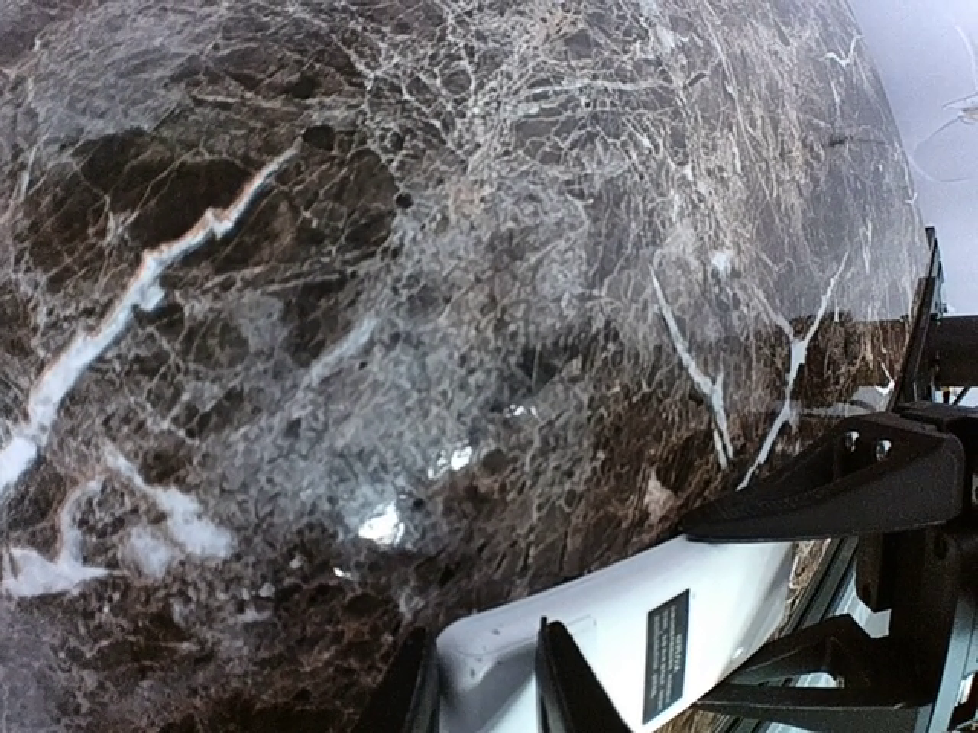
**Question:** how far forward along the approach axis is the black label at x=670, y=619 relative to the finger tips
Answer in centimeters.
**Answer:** Roughly 1.7 cm

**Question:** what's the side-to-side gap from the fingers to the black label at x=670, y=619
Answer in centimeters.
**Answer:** 4.6 cm to the right

